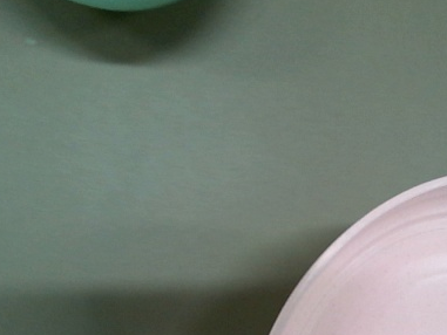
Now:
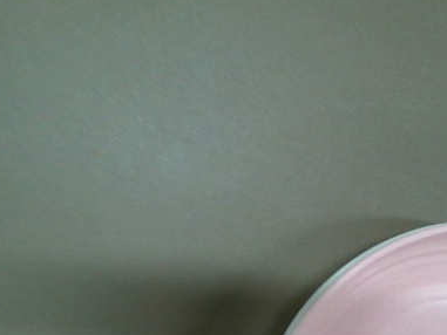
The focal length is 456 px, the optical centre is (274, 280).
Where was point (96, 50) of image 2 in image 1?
[358, 116]
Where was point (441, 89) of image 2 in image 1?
out of view
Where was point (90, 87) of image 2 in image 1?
[358, 144]
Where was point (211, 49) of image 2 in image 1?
[429, 99]
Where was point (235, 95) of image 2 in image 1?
out of view
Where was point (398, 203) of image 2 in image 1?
out of view
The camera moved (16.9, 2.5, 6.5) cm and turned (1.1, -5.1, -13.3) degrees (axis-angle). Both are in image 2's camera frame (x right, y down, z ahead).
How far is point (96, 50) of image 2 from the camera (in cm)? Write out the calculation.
Match in image 1: (358, 116)
Lens distortion: small
Without the rotation = (358, 116) rotated by (-1.1, 5.1, 13.3) degrees = (435, 151)
Disparity in x = 435 - 96 = 339 px
Pixels from centre = 435 - 274 = 161 px
Depth = (focal length * move right - pixels from centre * move ahead) / disparity = (456 * 16.9 - 161 * 6.5) / 339 = (7706.4 - 1046.5) / 339 = 6659.9 / 339 = 19.6 cm
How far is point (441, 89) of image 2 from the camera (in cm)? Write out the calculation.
Match in image 1: out of view, so can't triangulate
Depth by eye ≈ 22.0 cm
